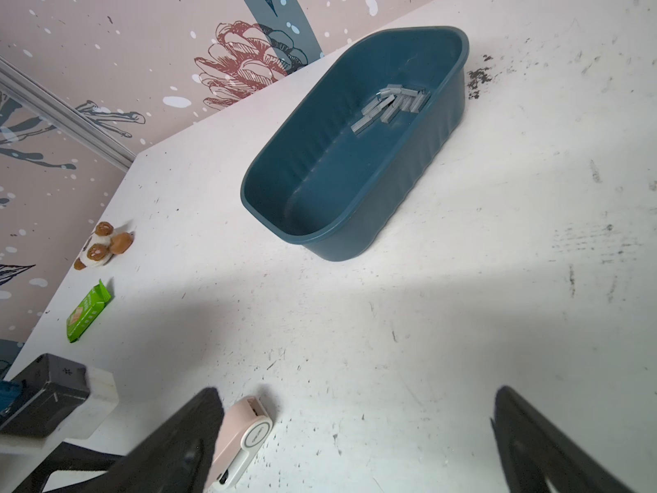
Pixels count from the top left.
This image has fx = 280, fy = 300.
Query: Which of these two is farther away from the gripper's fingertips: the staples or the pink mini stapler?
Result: The staples.
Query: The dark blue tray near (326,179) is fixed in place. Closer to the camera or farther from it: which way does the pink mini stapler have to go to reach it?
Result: Farther.
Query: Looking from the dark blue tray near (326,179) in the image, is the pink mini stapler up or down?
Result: Down.
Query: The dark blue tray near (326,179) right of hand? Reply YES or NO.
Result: NO.
